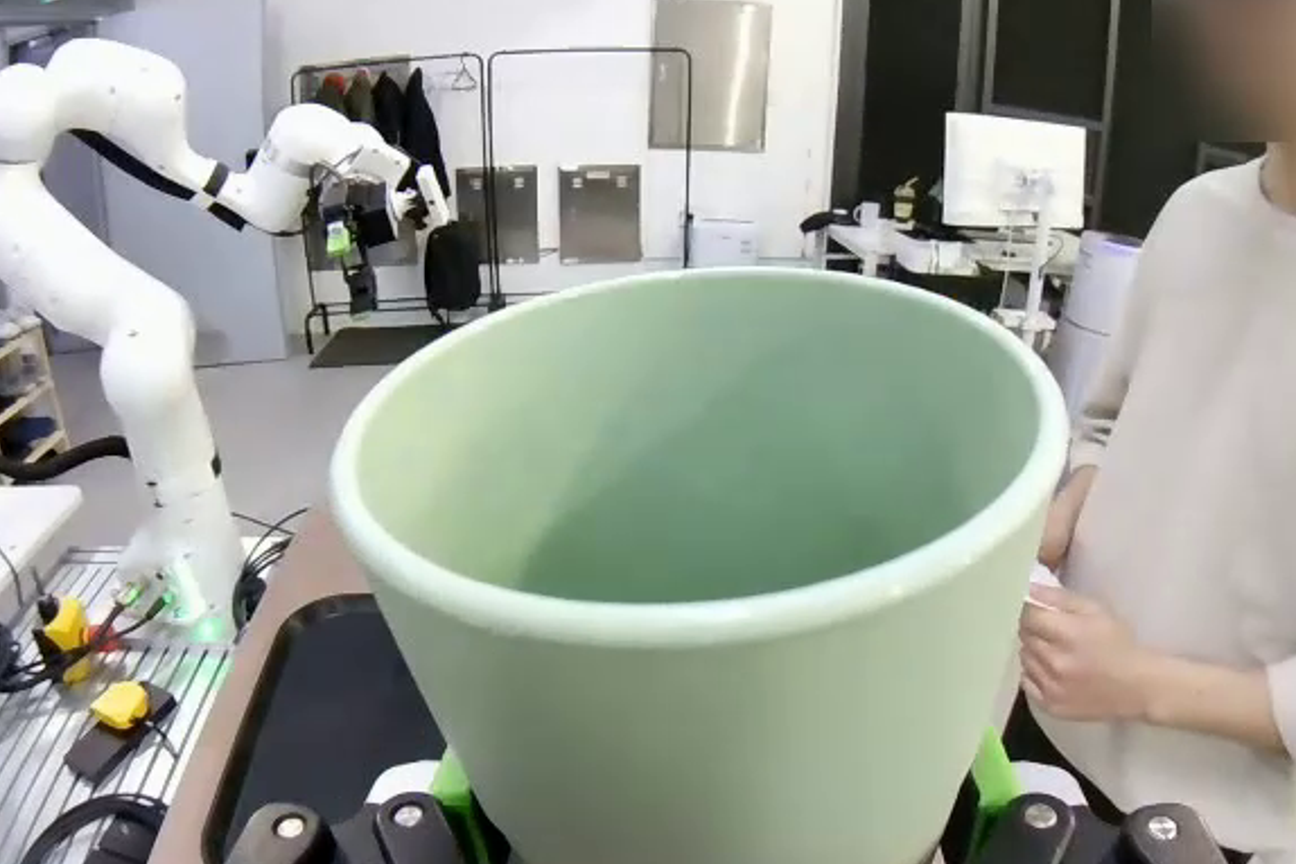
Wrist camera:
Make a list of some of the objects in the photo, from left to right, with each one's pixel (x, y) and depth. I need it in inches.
black clothes rack: [321, 312]; 159.8 in
black floor mat: [351, 346]; 160.0 in
black jacket: [387, 95]; 136.1 in
black jacket: [421, 138]; 141.0 in
metal wall panel: [515, 186]; 156.3 in
metal wall panel: [599, 204]; 160.6 in
white computer monitor: [987, 156]; 108.1 in
white cylindrical bin: [1098, 296]; 110.2 in

